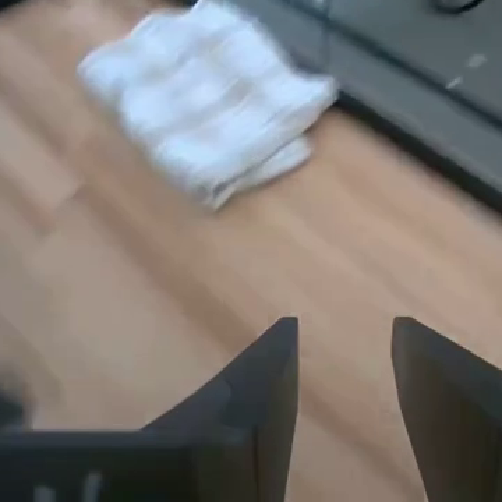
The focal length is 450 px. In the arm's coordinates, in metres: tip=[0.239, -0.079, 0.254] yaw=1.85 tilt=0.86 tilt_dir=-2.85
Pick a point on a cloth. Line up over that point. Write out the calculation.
Cloth: pixel (202, 88)
Where the gripper would land: (326, 446)
Gap right in the picture ≈ -0.130 m
Gap up in the picture ≈ 0.357 m
Picture right, in the arm's axes = (cos(yaw), sin(yaw)) = (cos(1.85), sin(1.85)) = (-0.276, 0.961)
Picture up, in the arm's axes = (-sin(yaw), cos(yaw)) = (-0.961, -0.276)
Move = gap right × picture right + gap up × picture up = -0.130 × (-0.276, 0.961) + 0.357 × (-0.961, -0.276) = (-0.307, -0.223) m
Goal = tip + move = (0.239, -0.079) + (-0.307, -0.223) = (-0.068, -0.302) m
Distance to move = √((-0.307)² + (-0.223)²) = 0.379 m
Lined up before moving (within 0.02 m)? 0.379 ≥ 0.02, so no
